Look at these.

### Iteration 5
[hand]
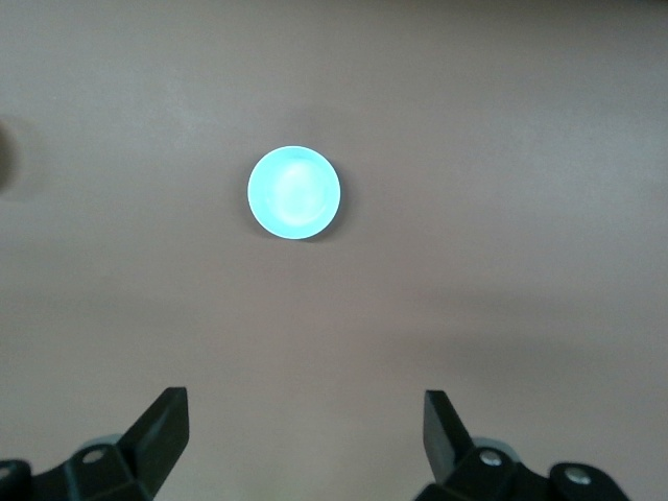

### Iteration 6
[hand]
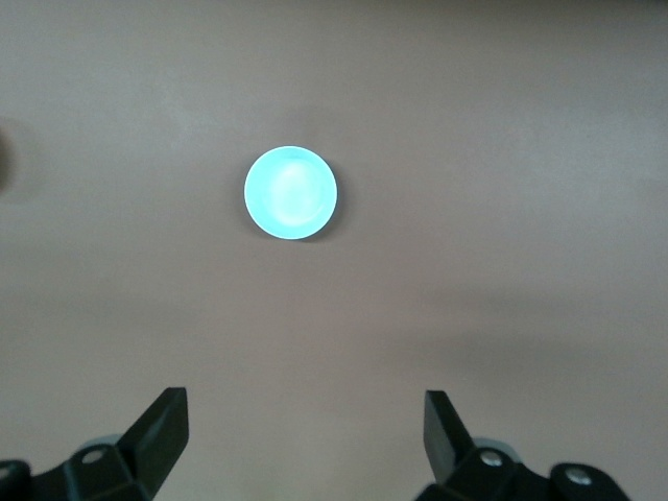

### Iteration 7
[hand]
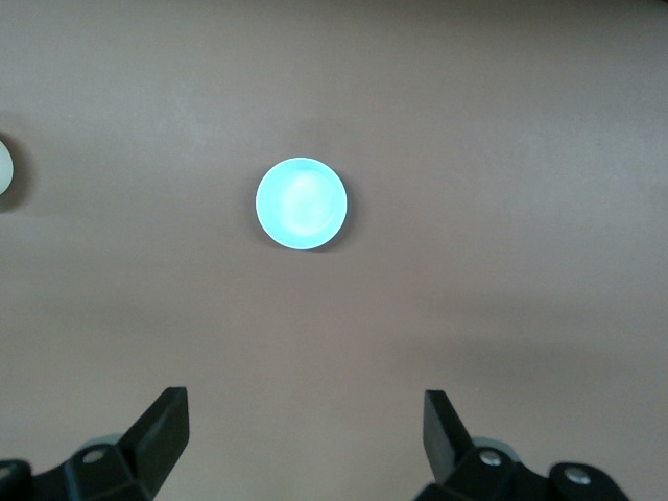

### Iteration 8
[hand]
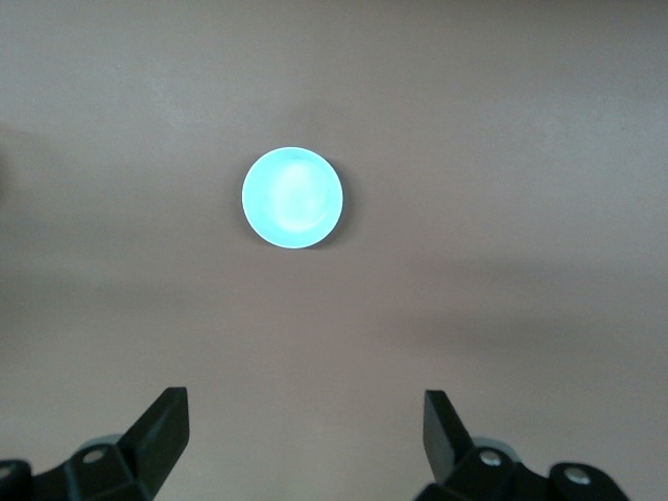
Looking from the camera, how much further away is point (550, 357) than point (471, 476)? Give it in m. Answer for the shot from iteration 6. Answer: 0.499 metres
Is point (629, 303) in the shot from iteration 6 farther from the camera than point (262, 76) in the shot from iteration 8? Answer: yes
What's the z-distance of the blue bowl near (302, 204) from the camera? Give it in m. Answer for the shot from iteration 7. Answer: 0.567 metres
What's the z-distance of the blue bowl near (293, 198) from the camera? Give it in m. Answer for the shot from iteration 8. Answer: 0.518 metres
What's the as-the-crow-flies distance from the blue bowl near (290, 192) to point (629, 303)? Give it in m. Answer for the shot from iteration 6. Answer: 0.514 metres
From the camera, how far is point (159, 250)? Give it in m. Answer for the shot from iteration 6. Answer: 0.584 metres
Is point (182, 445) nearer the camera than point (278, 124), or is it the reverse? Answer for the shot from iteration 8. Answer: point (182, 445)
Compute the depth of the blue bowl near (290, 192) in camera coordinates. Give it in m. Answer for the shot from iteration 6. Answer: 0.560 metres
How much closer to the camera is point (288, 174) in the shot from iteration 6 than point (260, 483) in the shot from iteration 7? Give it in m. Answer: 0.086 metres
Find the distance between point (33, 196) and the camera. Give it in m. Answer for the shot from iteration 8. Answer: 0.538 metres
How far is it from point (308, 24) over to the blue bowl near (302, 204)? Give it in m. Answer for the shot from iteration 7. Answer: 0.240 metres
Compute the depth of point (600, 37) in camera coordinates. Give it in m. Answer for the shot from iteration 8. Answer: 0.468 metres
